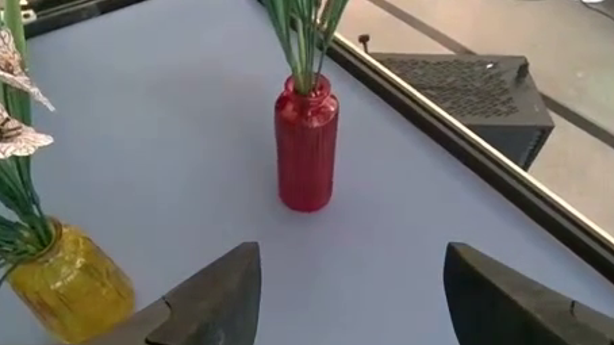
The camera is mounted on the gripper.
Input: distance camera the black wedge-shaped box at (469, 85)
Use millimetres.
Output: 989
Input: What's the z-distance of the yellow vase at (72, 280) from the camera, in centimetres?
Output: 29.6
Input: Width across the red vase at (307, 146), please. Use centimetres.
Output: 4.9
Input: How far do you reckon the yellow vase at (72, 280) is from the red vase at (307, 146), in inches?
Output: 7.7
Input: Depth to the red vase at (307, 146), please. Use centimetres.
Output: 35.4
